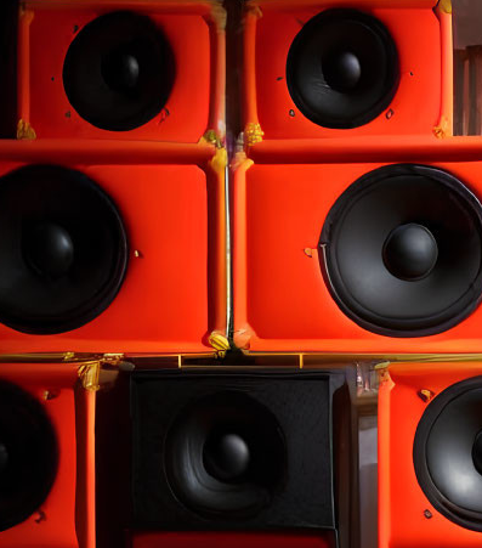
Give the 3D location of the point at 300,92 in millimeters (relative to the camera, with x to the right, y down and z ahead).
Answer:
(97, -294, 2096)

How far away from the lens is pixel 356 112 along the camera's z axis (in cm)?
209

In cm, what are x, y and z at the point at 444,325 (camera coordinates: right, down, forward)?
(31, 8, 194)

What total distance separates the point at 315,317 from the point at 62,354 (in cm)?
40

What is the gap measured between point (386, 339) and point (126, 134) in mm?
542

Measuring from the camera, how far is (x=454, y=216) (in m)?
1.96

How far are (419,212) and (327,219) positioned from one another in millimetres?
144

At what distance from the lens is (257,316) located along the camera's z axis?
1.99m

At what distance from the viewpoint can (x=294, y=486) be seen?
6.19ft

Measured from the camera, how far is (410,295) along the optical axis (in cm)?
196

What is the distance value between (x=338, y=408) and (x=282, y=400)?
118 millimetres

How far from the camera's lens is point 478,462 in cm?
190

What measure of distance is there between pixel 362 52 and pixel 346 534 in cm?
78

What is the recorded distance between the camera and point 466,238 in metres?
1.95

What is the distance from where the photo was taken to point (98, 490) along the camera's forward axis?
6.49ft

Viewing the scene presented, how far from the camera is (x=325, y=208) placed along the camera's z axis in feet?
6.49

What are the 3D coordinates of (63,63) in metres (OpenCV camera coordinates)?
(-0.29, -0.34, 2.11)

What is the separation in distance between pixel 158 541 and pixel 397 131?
2.49ft
